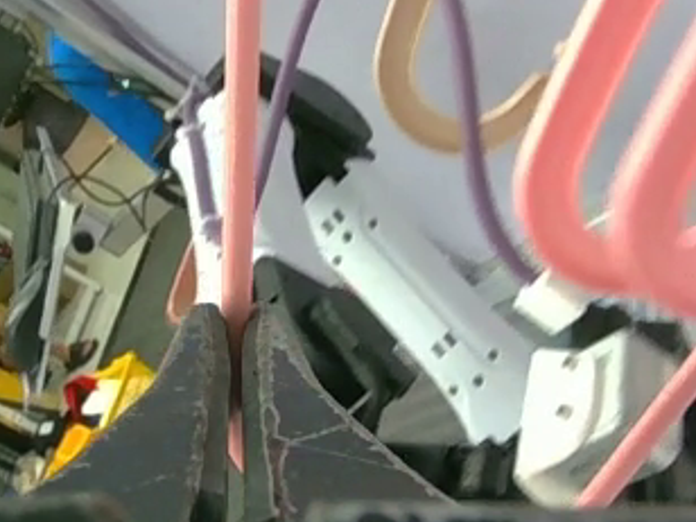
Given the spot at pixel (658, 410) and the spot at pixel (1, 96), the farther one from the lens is the spot at pixel (1, 96).
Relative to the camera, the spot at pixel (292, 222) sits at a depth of 0.506 m.
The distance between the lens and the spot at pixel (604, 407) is 0.319 m.
